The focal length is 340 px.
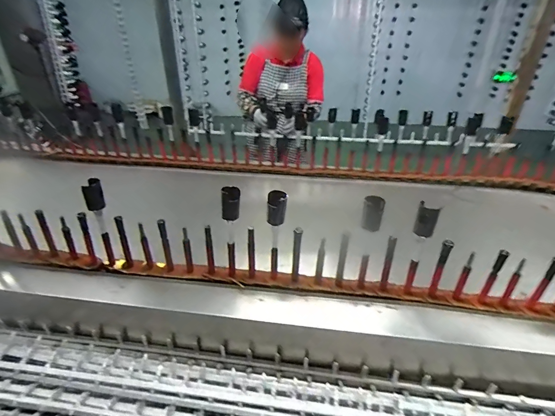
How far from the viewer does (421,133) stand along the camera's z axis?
165.0 cm

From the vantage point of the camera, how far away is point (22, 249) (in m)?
0.94

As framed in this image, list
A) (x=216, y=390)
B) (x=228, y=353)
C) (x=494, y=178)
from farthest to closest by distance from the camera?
(x=494, y=178), (x=228, y=353), (x=216, y=390)

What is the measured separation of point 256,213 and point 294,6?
1196 millimetres

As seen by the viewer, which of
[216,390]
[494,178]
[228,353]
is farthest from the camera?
[494,178]

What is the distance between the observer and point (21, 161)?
1678mm

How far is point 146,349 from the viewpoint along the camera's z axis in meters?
0.83

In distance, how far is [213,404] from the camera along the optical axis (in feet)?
2.35

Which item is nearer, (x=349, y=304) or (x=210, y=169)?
(x=349, y=304)

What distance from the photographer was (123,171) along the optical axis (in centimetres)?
147.5

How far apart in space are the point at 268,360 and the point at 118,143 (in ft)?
4.48

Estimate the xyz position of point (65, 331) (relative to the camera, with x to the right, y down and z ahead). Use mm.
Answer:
(-547, 319, 874)

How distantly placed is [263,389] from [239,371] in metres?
0.07

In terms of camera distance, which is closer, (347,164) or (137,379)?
(137,379)

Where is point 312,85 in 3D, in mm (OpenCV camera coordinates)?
(197, -696, 1931)

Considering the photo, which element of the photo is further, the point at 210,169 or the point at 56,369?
the point at 210,169

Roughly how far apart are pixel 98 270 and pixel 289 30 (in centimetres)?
142.3

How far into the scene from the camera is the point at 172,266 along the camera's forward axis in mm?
867

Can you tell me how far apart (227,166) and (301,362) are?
920 millimetres

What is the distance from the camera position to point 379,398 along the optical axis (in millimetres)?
719

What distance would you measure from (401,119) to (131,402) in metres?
1.53

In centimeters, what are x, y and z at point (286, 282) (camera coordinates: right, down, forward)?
(2.2, 17.9, 81.5)

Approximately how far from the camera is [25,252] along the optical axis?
94.9 cm
